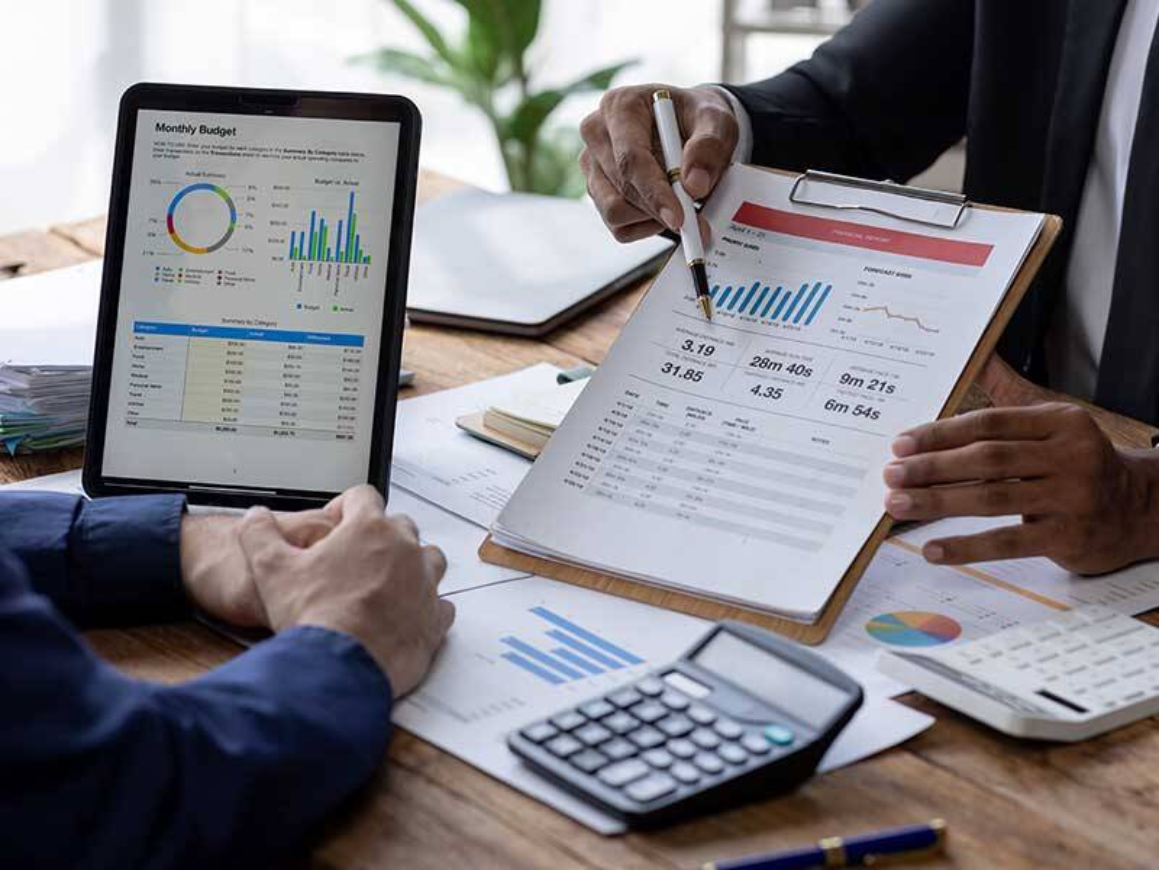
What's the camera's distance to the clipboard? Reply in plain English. From where the picture was taken, the clipboard is about 127 cm away.
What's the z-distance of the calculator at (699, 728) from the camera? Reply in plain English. From the viewpoint of this photo, the calculator at (699, 728) is 113 cm away.
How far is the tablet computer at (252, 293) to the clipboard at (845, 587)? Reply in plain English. Measured point to point, the tablet computer at (252, 293) and the clipboard at (845, 587) are 42 cm apart.
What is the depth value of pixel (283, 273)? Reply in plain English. The z-distance from the camera to pixel (283, 273) is 141 cm.
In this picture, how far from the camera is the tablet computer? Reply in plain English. Along the camera's viewing axis, the tablet computer is 141 cm out.
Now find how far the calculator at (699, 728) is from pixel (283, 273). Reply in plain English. The real-world distance between pixel (283, 273) and the calculator at (699, 728) is approximately 44 cm.
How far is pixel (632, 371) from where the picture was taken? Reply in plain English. From where the picture was taken, pixel (632, 371) is about 141 cm away.
